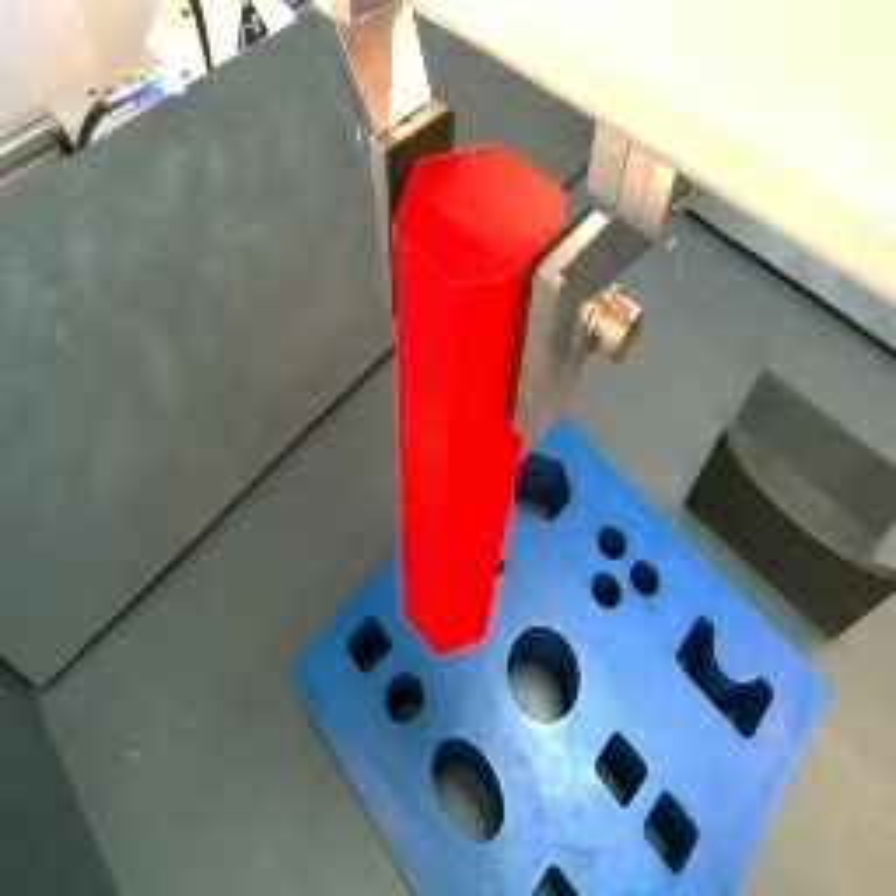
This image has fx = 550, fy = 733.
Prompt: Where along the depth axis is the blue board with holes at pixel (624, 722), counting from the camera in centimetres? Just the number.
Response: 31.1

